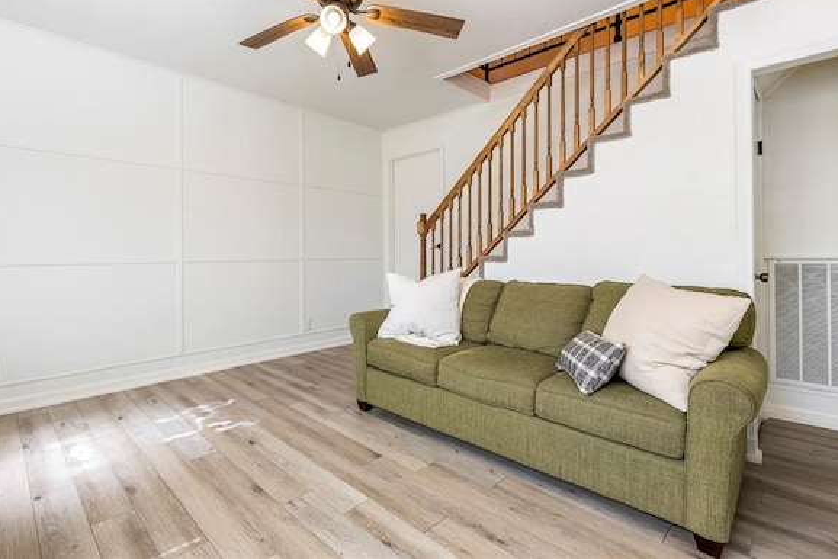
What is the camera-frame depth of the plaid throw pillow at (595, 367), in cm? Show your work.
Edge pixels: (578, 391), (624, 345)
True size across the line of sight ~ 27.6 cm
Size in the image = sqrt((624 - 578)**2 + (391 - 345)**2) = 65 px
Focal length ~ 420 px
Depth = focal length * true size / size in the image = 420 * 27.6 / 65 = 178.3 cm
